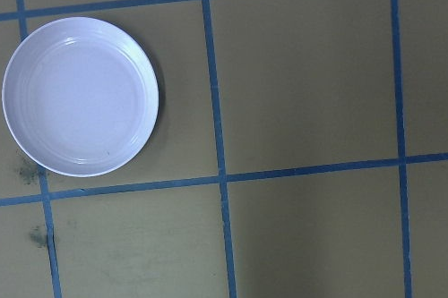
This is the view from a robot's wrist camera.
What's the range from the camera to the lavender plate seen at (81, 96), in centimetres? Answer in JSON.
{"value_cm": 54.5}

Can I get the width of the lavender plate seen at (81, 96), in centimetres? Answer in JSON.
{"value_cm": 19.8}

